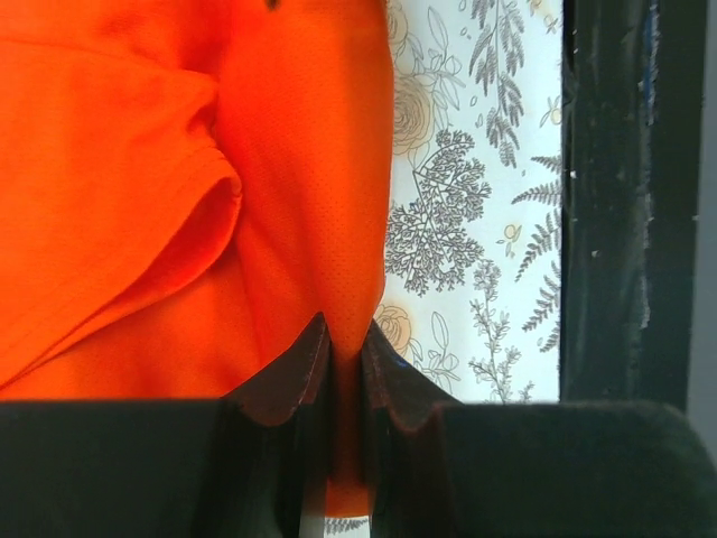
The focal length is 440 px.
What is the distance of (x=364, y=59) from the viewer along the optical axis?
123mm

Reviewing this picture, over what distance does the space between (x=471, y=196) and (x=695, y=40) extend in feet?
0.693

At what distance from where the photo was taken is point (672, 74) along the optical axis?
0.931ft

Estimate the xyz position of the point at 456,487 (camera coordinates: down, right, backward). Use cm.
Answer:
(1.7, 0.8, -3.4)

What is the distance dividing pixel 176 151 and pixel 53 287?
0.065 meters

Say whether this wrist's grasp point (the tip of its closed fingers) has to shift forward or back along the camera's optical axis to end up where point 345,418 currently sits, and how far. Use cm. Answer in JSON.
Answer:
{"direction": "back", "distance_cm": 3.7}

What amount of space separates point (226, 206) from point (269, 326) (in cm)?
4.6

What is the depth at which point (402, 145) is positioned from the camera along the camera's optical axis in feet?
0.696

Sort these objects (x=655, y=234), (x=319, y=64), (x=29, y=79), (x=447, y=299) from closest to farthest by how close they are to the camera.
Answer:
(x=319, y=64), (x=29, y=79), (x=447, y=299), (x=655, y=234)

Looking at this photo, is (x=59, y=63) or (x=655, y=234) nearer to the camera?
(x=59, y=63)

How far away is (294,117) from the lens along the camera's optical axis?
0.412 ft

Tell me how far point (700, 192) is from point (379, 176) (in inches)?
11.65

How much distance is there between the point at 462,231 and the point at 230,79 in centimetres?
13.5

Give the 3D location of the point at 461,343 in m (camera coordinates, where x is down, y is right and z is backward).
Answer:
(0.037, 0.059, -0.233)

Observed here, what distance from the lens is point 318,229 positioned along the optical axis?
12.4 centimetres

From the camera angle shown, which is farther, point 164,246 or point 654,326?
point 654,326

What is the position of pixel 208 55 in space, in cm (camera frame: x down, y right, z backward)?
(-8.1, -5.2, -16.2)

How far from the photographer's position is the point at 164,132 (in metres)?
0.161

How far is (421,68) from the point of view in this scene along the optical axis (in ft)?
0.700

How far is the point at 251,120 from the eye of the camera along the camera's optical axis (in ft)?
0.454

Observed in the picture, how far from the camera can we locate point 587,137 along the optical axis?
0.260m

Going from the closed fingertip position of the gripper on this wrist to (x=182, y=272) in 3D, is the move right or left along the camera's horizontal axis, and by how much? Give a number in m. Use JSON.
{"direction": "left", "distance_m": 0.062}

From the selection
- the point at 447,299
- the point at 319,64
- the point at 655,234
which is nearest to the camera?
the point at 319,64

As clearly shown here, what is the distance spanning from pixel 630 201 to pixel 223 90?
0.255 m

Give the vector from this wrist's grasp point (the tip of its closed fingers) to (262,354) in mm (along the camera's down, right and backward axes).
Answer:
(13, -31, -17)

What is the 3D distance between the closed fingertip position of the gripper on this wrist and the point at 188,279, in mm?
63
